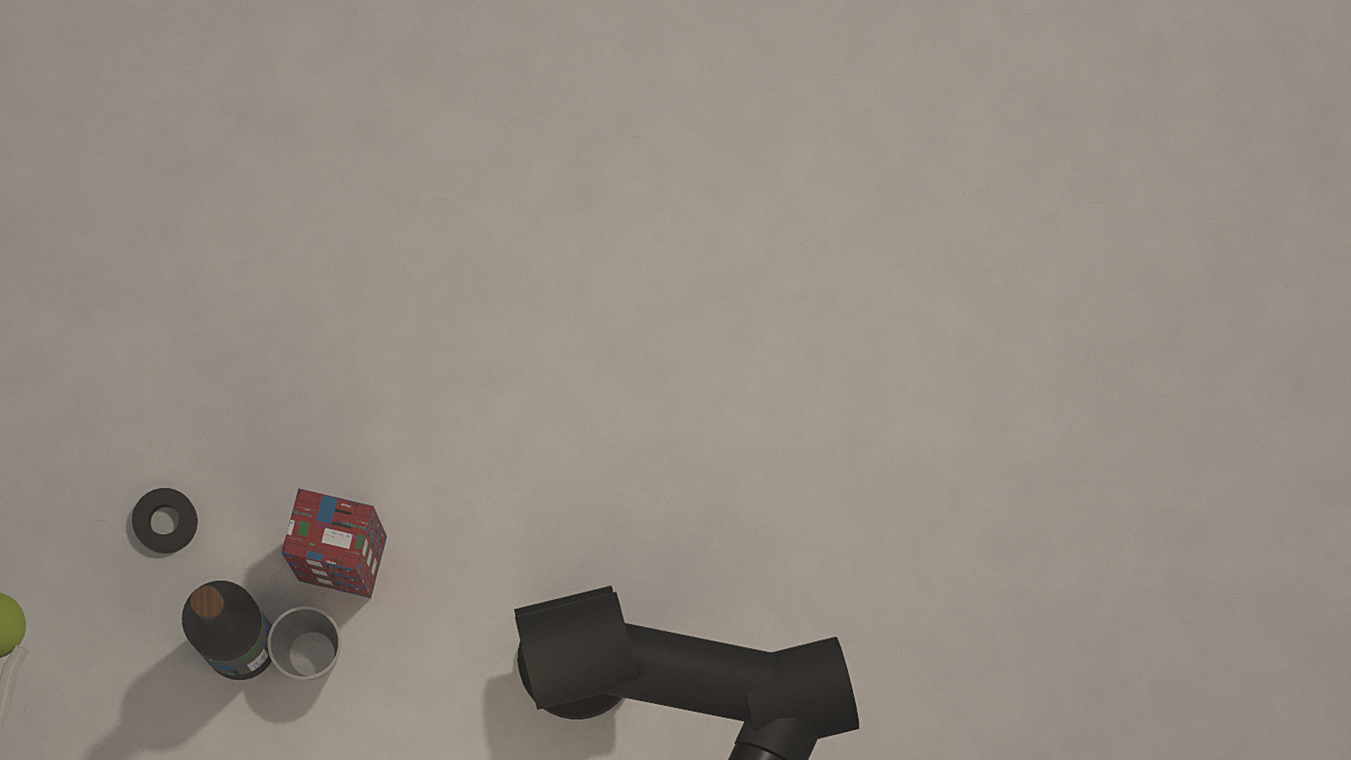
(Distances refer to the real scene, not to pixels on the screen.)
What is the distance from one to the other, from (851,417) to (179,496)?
0.709 metres

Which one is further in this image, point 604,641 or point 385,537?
point 385,537

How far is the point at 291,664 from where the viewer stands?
4.104m

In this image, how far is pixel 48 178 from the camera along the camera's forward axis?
4214 mm

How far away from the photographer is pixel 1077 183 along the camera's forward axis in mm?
4212

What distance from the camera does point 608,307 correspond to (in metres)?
4.185

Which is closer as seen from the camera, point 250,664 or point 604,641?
point 604,641

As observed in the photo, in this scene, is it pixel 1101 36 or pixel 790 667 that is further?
pixel 1101 36

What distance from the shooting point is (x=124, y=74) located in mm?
4238

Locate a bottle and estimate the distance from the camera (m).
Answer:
(228,629), 3.889 m

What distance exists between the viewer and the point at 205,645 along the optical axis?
3.911 metres

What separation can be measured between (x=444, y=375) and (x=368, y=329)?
0.095m

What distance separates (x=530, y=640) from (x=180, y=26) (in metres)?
0.887

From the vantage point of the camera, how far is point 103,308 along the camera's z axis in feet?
13.732

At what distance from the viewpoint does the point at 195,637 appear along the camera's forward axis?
3.909m

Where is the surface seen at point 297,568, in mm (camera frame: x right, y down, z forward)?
(-385, 192, 4030)

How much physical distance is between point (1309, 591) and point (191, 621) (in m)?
1.160

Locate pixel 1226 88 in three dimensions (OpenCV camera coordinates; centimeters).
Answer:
(59.0, -31.3, 423.3)
